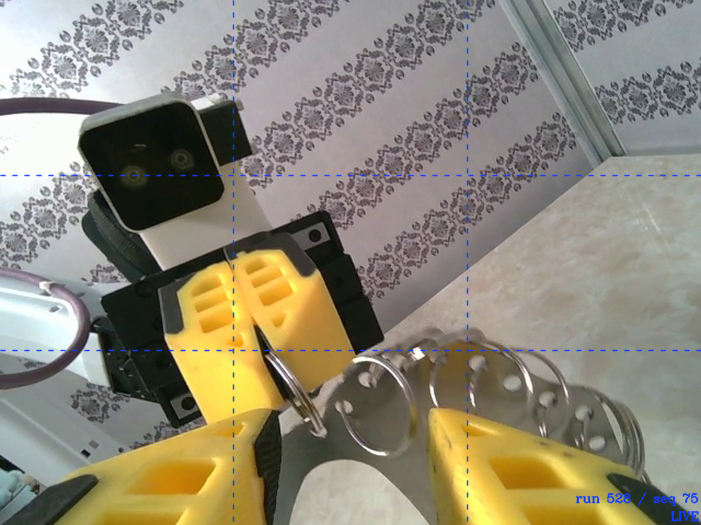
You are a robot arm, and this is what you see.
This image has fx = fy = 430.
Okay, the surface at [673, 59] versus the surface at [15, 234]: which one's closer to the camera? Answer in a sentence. Comparing the surface at [673, 59] and the surface at [15, 234], the smaller distance from the camera belongs to the surface at [673, 59].
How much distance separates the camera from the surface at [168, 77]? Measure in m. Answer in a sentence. The z-distance from the camera to the surface at [168, 77] is 0.632 metres.
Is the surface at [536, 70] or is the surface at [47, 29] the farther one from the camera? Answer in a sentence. Of the surface at [536, 70] and the surface at [47, 29], the one farther from the camera is the surface at [536, 70].
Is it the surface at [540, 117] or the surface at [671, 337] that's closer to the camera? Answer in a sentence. Comparing the surface at [540, 117] and the surface at [671, 337], the smaller distance from the camera belongs to the surface at [671, 337].
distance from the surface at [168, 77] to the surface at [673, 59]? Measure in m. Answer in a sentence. The direct distance between the surface at [168, 77] and the surface at [673, 59] works out to 0.680 metres.
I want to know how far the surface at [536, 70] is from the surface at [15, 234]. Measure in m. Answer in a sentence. Going straight from the surface at [536, 70] to the surface at [15, 234] covers 0.864 metres.
